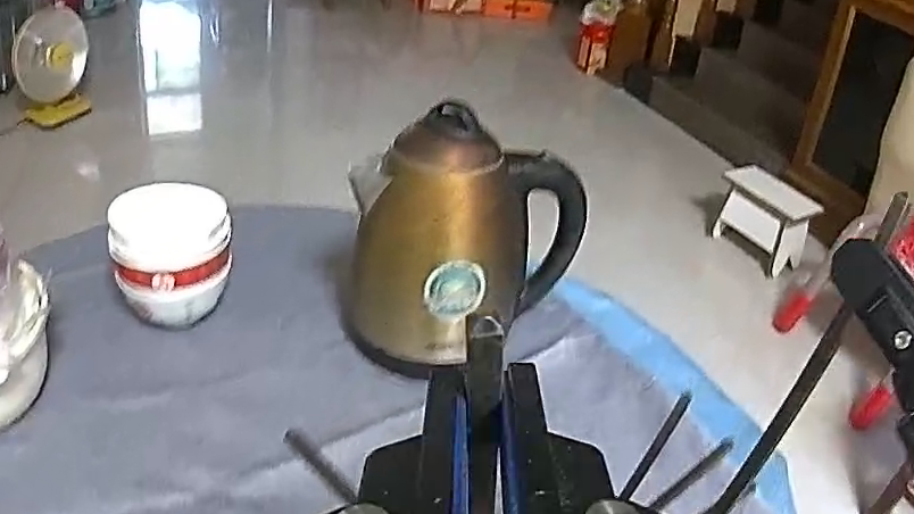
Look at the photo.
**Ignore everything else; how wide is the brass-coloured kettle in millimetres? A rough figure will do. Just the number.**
232

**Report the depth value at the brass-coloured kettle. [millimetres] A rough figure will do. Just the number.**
560

